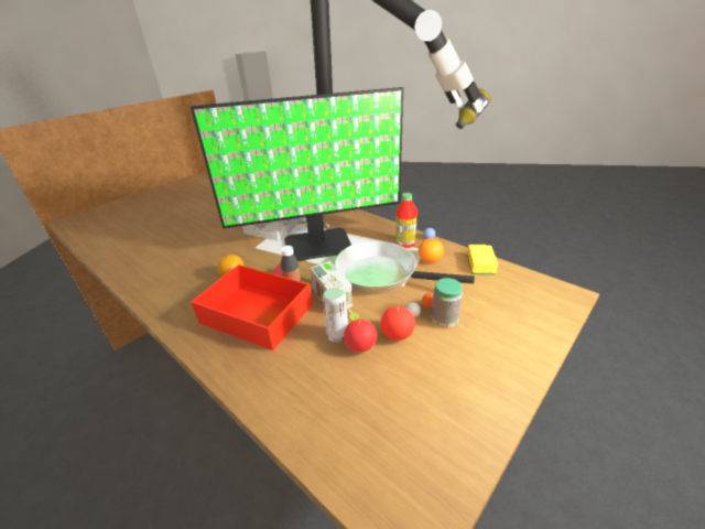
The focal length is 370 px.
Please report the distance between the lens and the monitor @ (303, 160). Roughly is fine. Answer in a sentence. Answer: Looking through the camera, the monitor @ (303, 160) is about 4 feet away.
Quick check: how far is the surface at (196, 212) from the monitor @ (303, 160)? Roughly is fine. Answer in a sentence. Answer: The direct distance between the surface at (196, 212) and the monitor @ (303, 160) works out to 2 feet.
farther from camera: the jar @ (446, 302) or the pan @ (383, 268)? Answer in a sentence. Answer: In terms of distance to the camera, between the jar @ (446, 302) and the pan @ (383, 268) the larger belongs to the pan.
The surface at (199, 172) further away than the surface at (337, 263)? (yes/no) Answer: yes
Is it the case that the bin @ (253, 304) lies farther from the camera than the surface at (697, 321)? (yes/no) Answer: no
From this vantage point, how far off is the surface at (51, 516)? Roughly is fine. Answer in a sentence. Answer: The surface at (51, 516) sits 4 feet from the camera.
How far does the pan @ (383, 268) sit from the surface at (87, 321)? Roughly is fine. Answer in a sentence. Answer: Going straight from the surface at (87, 321) to the pan @ (383, 268) covers 6 feet.
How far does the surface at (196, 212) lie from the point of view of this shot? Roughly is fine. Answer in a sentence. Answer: The surface at (196, 212) is at a depth of 5 feet.
